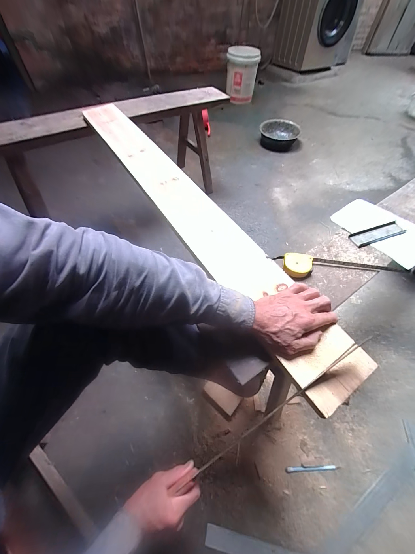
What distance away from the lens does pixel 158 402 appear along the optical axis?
75.5 cm

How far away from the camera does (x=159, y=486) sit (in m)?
0.385

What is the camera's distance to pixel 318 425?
726 mm

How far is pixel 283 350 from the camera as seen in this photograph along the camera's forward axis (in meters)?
0.359

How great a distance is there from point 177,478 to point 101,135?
97.1 centimetres

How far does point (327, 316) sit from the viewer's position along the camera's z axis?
0.380 m

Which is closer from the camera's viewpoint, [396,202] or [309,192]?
[396,202]

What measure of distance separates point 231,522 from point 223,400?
0.930 feet

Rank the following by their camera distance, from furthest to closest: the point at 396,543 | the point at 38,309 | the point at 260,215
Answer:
the point at 260,215, the point at 396,543, the point at 38,309

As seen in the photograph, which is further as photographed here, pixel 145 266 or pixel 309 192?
pixel 309 192

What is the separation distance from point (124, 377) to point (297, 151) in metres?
1.973

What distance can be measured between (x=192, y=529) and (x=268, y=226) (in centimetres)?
122.1

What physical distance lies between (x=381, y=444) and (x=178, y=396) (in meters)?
0.645

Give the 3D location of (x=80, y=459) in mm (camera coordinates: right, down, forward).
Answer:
(-374, 535, 658)

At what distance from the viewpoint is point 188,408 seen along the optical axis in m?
0.747

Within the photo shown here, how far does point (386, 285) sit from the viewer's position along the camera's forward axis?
1.033 meters

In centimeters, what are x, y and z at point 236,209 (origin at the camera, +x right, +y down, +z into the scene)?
(17.1, -40.1, 133.7)

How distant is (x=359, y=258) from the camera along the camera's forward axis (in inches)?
20.34

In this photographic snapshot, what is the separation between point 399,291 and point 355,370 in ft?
3.010

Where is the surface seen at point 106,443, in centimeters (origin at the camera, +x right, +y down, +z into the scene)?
(-30.5, 50.2, 67.9)

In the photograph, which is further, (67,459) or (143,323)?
(67,459)

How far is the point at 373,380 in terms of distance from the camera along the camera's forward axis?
2.601ft

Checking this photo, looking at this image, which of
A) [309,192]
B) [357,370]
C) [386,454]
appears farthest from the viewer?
[309,192]
